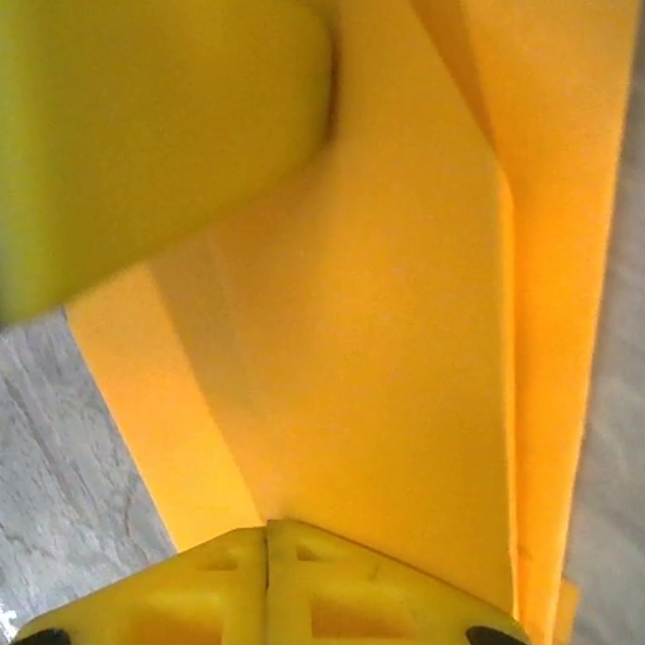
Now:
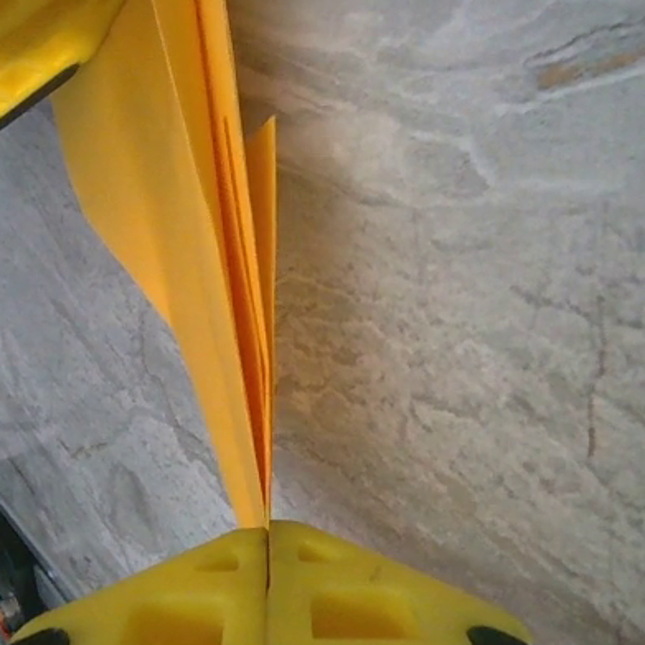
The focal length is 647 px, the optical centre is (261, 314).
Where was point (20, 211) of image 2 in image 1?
out of view
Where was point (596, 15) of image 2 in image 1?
out of view
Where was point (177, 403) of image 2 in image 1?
hidden
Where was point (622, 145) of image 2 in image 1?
out of view
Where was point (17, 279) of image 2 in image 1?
out of view
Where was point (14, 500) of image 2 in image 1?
out of view
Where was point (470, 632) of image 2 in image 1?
on the gripper
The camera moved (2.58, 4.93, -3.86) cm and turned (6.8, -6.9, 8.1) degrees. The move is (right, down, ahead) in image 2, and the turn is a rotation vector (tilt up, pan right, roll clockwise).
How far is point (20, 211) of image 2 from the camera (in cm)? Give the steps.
Same point in image 1: out of view, so can't triangulate
Depth by eye ~ 21.2 cm
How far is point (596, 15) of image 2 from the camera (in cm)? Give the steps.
Same point in image 1: out of view, so can't triangulate
Depth by eye ~ 6.6 cm
